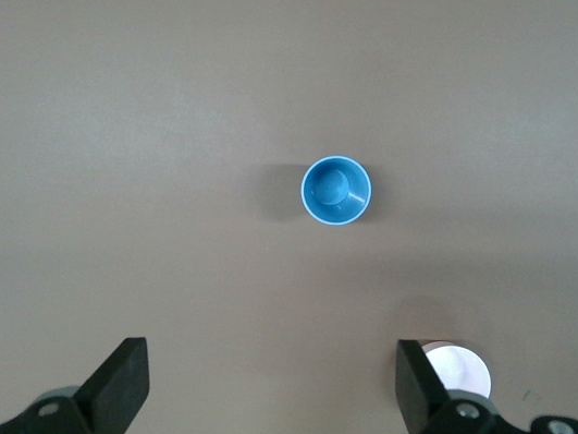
Camera distance of the spot at x=238, y=80 in cm? A rough figure will do. Format: JSON
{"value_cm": 60}
The spot at x=572, y=433 closer than the spot at x=433, y=120? Format: JSON
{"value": true}
nearer the camera? the spot at x=423, y=363 or the spot at x=269, y=229
Format: JSON
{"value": "spot at x=423, y=363"}
how far away is the pink bowl seen at x=460, y=370 from the camera in this shot
Use cm. A rough figure will do. Format: JSON
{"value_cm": 63}
what is distance of the spot at x=297, y=296 to the camera
Use cm. A rough figure will do. Format: JSON
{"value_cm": 63}
Camera-to-spot at x=451, y=38 range in cm? A rough figure will do. Format: JSON
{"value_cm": 59}
Taking depth into account, what's the distance between the spot at x=297, y=296 and the pink bowl seen at x=460, y=370 in cm? A rough figure will do. Format: JSON
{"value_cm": 27}
If you stretched a string from the spot at x=423, y=363 straight to the spot at x=269, y=229, how long would it be in cm? A rough figure will do. Format: JSON
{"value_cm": 50}
